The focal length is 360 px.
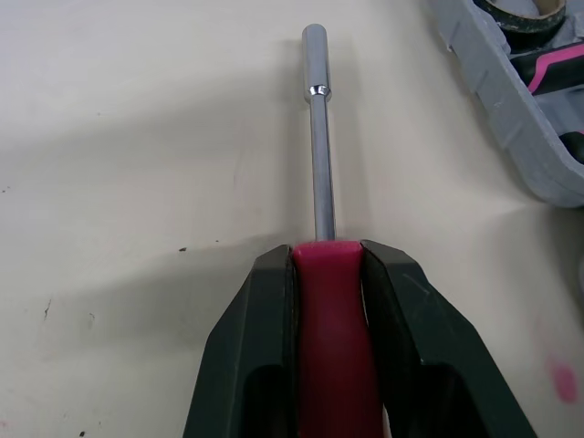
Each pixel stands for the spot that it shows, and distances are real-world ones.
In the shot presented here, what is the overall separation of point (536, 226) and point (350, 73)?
82 mm

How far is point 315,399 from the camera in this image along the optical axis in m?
0.076

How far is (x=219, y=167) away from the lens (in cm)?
11.7

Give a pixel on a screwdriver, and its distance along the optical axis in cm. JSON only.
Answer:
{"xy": [318, 155], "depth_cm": 11.4}

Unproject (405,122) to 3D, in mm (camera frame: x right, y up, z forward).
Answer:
(39, 34, 127)

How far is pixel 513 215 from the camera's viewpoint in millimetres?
112

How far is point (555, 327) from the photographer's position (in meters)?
0.098

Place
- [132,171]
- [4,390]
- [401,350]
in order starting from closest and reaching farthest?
1. [401,350]
2. [4,390]
3. [132,171]

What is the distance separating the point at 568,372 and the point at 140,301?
11.4 cm

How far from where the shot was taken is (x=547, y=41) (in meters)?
0.135

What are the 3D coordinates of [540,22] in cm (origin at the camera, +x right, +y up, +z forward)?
(9.0, 7.3, 13.3)

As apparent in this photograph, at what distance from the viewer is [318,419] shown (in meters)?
0.074

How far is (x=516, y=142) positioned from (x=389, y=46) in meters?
0.063

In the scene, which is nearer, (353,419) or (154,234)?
(353,419)

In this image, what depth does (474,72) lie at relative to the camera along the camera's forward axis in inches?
5.04

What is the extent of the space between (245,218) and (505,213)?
0.264ft

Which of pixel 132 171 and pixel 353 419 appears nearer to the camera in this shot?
pixel 353 419

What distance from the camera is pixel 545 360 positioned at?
94mm
